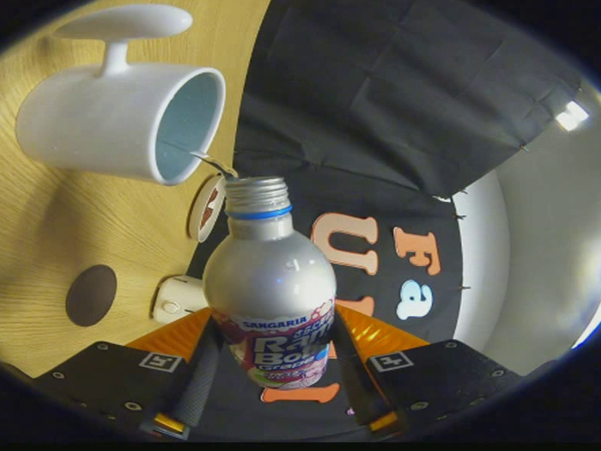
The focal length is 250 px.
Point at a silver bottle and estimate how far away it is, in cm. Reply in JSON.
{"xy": [268, 275], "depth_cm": 9.5}
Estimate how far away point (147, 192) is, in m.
0.29
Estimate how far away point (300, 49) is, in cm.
56.6
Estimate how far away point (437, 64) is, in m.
0.48
